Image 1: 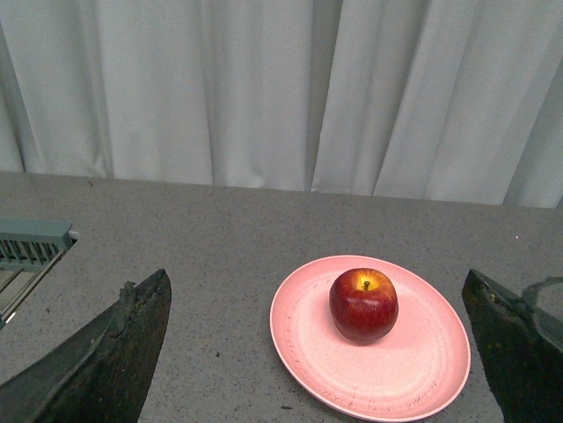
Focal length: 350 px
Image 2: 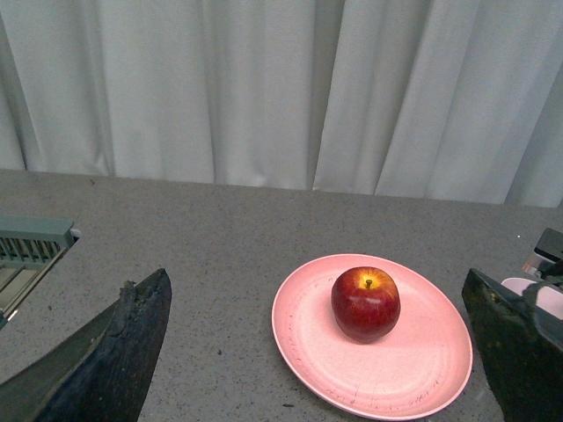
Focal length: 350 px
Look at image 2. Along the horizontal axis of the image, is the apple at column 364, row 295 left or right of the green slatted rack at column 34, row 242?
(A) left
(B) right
B
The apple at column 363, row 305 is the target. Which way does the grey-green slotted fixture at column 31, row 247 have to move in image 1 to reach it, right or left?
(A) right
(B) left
A
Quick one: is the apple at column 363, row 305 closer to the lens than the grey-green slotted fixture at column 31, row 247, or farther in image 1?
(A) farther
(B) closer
B
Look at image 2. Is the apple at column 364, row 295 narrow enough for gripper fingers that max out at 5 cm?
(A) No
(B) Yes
A
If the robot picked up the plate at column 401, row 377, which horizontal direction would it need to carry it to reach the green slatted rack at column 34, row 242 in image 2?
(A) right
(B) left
B
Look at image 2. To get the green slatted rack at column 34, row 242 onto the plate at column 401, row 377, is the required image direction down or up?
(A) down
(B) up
A
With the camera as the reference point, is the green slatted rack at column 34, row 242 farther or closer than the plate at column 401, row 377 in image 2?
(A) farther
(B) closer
A
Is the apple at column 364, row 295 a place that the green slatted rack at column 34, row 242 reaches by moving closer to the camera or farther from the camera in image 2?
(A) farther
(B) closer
B
